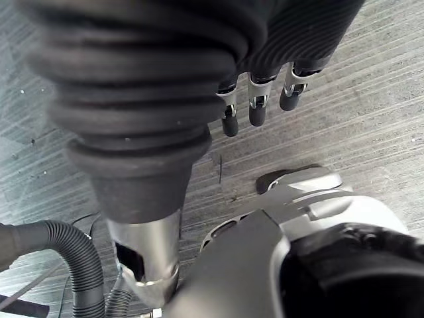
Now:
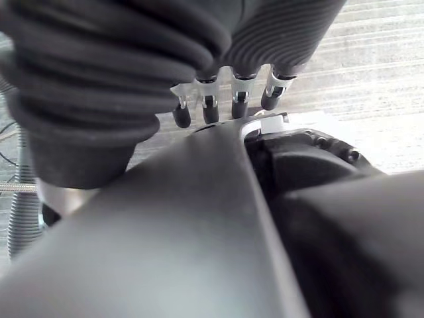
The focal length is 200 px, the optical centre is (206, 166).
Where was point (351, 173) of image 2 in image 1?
out of view
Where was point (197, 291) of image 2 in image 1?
out of view
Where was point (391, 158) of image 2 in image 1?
out of view
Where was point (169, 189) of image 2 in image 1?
out of view
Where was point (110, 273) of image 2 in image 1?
out of view
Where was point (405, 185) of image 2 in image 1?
out of view
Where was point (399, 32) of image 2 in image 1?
[411, 68]
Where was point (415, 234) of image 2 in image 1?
out of view
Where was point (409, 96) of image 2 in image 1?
out of view
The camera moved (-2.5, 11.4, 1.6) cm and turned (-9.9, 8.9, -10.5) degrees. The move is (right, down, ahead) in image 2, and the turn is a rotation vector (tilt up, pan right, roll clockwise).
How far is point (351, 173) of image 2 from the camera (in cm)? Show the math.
In image 1: out of view, so can't triangulate
Estimated depth: about 10.3 cm
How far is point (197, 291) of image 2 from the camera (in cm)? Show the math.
In image 1: out of view, so can't triangulate
Estimated depth: about 4.3 cm
